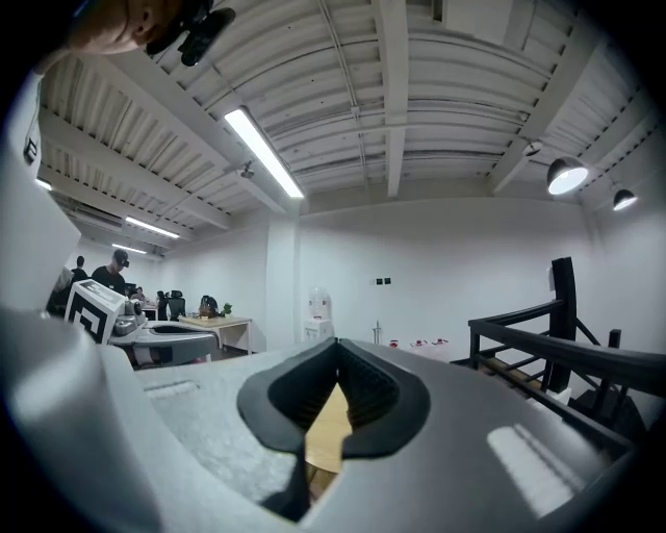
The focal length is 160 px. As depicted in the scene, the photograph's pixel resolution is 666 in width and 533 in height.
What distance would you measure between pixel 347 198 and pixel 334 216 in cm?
35.6

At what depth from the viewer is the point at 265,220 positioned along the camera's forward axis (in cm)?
266.3

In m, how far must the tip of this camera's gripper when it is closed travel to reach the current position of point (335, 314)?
2.193

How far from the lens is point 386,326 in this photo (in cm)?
200.7

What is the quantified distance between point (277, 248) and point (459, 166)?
122.46 inches

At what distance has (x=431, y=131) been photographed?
4.426ft

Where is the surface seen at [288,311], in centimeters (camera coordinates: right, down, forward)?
(-70.2, 70.3, 212.7)

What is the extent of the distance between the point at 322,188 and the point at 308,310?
192.1 cm

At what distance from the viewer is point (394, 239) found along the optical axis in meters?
2.191

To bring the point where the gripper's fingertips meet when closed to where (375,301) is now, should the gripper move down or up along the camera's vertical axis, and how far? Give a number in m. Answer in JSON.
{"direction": "down", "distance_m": 0.487}

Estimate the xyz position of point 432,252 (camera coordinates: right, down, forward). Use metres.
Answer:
(1.354, -0.149, 2.032)

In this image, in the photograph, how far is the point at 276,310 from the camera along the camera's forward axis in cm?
216.9

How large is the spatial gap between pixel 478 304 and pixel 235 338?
3.944 meters

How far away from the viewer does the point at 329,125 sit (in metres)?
1.349

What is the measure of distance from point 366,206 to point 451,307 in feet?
6.334

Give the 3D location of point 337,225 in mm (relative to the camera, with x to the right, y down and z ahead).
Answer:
(0, -591, 2413)

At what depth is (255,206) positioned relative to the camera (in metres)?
2.677

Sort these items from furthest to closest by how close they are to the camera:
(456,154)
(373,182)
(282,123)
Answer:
(373,182)
(456,154)
(282,123)

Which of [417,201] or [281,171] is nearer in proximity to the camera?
[281,171]

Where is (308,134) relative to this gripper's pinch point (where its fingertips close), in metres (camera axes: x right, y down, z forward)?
(-0.319, -1.486, 1.337)

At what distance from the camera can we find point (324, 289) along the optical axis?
2138 mm

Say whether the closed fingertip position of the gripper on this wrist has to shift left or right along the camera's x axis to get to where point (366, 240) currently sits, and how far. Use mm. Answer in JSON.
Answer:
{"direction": "right", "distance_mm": 440}

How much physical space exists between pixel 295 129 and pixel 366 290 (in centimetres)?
219.0

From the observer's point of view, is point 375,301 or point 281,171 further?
point 375,301

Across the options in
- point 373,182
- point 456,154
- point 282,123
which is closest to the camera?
point 282,123

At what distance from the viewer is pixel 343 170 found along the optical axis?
6.711 feet

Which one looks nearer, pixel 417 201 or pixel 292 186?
pixel 292 186
